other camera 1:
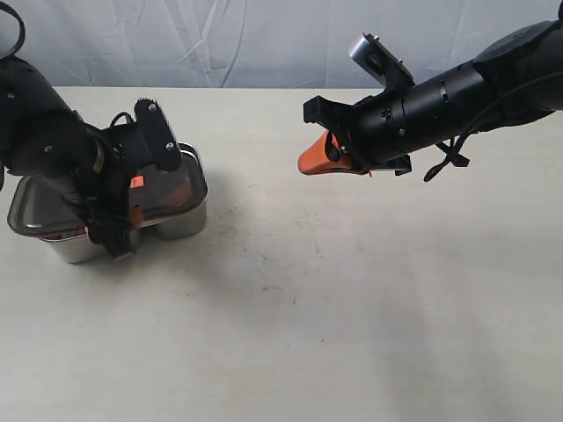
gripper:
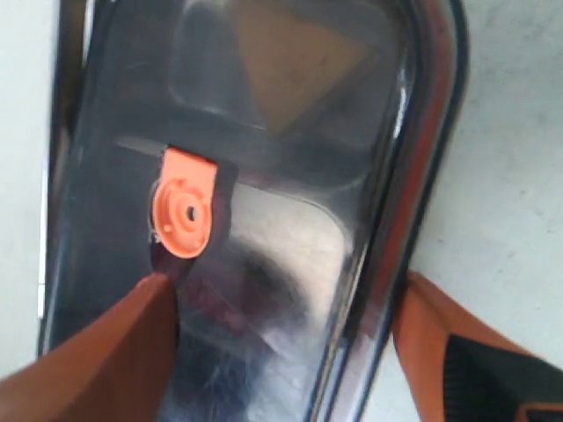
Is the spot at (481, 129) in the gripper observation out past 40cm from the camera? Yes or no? no
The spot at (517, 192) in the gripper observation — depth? Close to 17.2cm.
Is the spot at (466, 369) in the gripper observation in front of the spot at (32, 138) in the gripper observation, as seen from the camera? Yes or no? yes
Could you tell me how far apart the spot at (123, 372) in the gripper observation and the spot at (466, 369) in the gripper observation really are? About 6.3cm, straight-line.
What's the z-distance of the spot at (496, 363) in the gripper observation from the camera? Its depth is about 7.5cm.
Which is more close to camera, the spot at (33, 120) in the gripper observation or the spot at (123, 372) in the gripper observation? The spot at (123, 372) in the gripper observation, I think.
